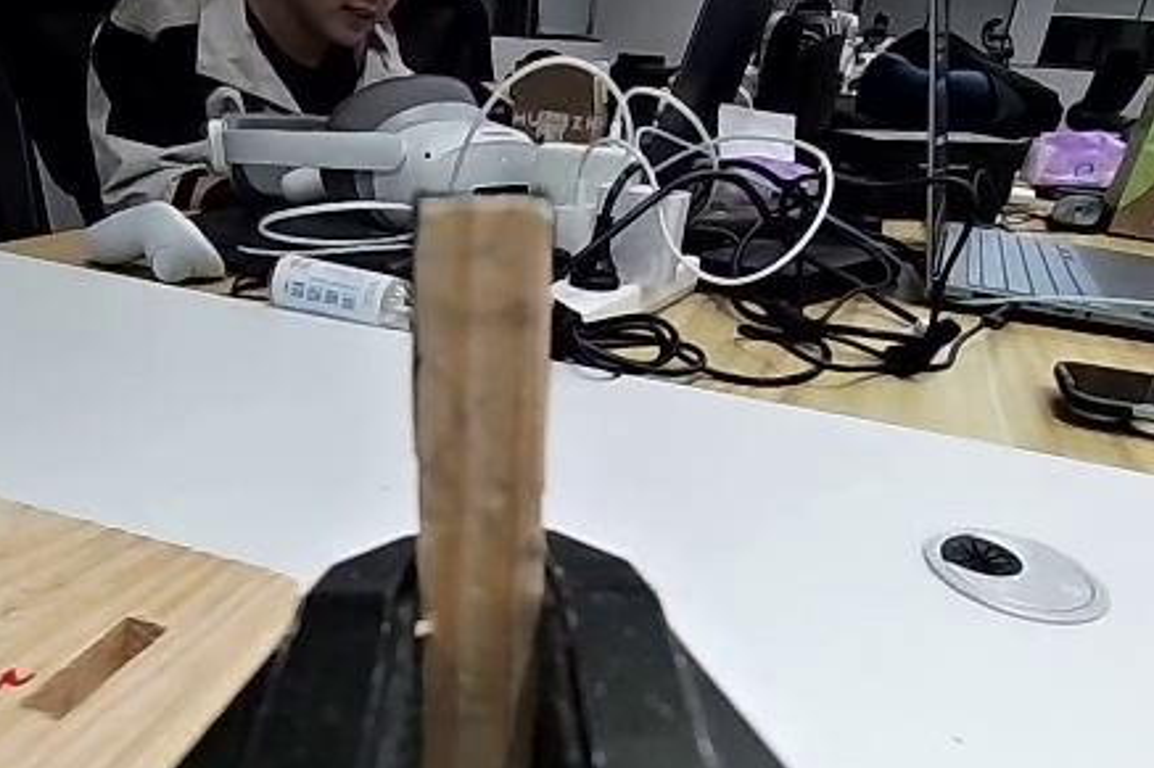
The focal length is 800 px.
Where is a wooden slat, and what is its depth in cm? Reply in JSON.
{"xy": [484, 246], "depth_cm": 7.4}
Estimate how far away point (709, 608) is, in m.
0.27
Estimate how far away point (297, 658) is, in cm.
7.3
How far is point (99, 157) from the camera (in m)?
1.07
